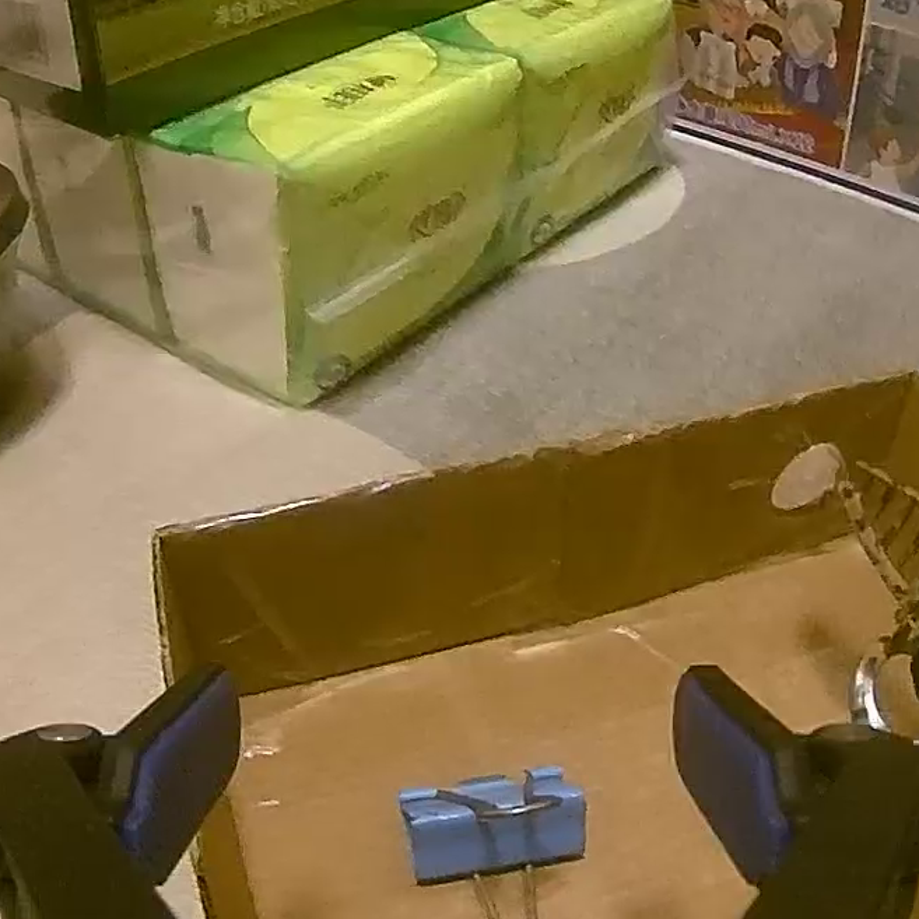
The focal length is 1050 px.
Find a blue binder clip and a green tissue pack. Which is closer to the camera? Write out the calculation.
Blue binder clip: at (476, 828), depth: about 22.1 cm
Green tissue pack: at (297, 223), depth: about 32.1 cm
Depths: 22.1 < 32.1
Closer: blue binder clip
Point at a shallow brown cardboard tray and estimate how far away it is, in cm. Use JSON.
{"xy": [507, 614], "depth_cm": 27.6}
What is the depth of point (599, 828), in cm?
23.7
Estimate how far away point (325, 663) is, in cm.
26.5
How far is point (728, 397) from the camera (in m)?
0.37
